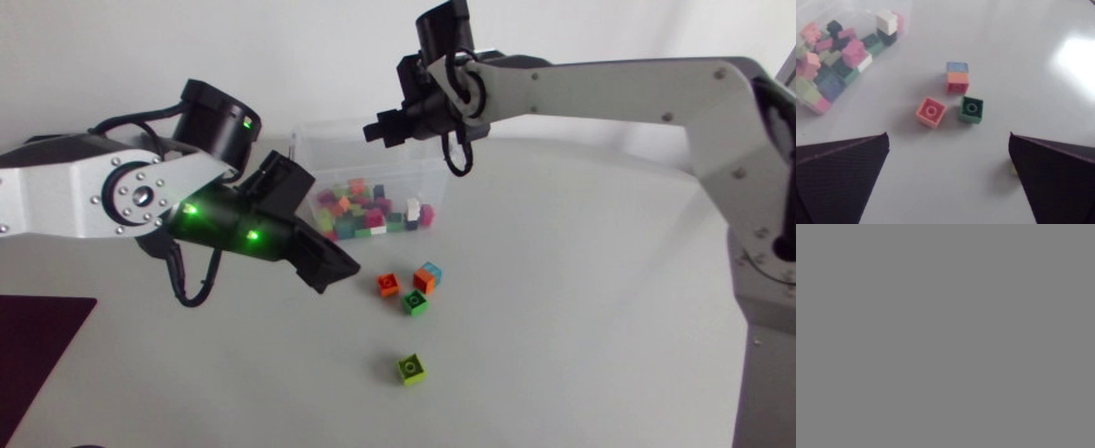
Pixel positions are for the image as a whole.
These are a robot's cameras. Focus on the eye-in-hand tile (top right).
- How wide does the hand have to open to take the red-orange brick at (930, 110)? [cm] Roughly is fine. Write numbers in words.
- Three centimetres
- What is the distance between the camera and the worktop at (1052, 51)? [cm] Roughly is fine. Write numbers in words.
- Forty centimetres
